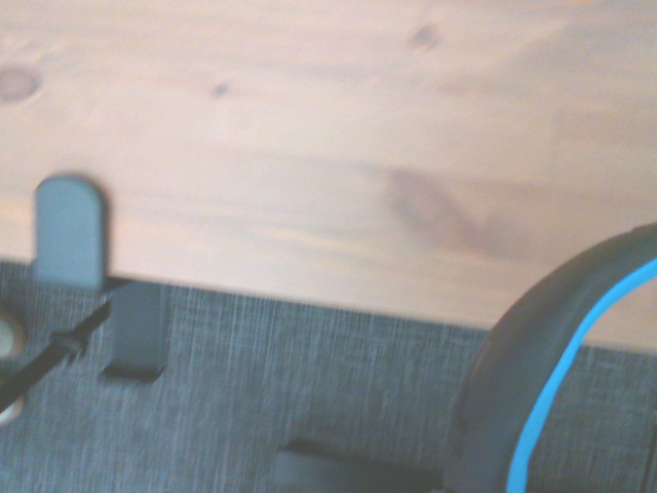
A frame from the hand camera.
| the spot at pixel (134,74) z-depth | 332 millimetres |
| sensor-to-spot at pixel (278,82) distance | 327 millimetres |
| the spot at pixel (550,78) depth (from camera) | 317 millimetres |
